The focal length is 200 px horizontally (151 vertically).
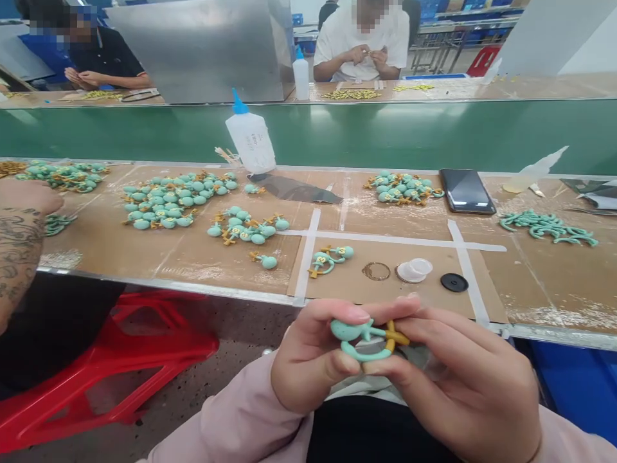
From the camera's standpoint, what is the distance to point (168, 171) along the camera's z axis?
555mm

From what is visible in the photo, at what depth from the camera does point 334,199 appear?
43.3 centimetres

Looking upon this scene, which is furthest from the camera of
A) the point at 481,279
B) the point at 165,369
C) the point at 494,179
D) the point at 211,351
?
the point at 211,351

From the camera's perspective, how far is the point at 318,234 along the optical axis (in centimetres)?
37.3

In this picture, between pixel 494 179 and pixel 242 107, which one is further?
pixel 494 179

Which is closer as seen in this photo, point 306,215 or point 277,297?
point 277,297

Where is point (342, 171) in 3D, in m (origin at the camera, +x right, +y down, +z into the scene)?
(0.087, -0.201, 0.514)

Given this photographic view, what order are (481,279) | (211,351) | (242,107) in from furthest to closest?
(211,351) > (242,107) > (481,279)

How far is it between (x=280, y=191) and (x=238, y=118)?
0.665ft

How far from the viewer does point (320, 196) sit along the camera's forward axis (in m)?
0.441

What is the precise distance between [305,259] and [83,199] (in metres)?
0.598

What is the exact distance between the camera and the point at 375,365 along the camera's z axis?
12.0 cm

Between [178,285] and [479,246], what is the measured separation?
1.643 feet

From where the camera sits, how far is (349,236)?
0.364 meters

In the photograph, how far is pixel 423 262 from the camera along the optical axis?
277 mm

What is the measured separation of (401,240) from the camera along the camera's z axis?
0.344 meters

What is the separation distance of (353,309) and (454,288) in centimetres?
25.3

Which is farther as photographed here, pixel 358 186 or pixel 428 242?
pixel 358 186

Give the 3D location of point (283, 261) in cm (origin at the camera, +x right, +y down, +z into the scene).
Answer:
(-4.3, 6.7, 34.4)

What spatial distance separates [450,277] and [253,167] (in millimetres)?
494

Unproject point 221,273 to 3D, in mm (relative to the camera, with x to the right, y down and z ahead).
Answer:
(-144, 92, 339)

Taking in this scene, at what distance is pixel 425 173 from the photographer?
472mm

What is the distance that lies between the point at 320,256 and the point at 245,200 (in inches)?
10.12
